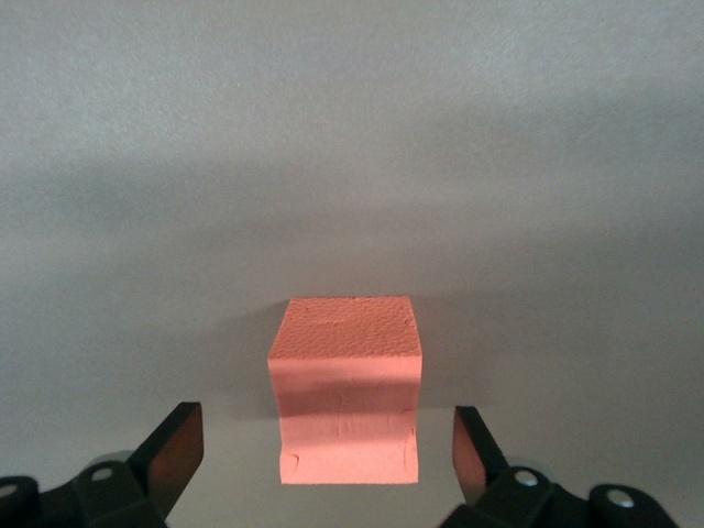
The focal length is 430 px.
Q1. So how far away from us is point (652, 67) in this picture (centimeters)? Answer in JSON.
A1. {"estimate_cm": 17.3}

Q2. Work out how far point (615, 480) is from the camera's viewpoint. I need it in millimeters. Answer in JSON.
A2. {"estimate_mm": 244}

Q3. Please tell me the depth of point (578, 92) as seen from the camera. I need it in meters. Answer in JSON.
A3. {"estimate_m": 0.177}

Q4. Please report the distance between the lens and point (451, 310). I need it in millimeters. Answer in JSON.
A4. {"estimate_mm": 212}

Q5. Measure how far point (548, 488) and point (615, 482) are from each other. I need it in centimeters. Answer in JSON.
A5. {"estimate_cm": 19.2}

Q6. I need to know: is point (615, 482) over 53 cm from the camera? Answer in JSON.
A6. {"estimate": false}

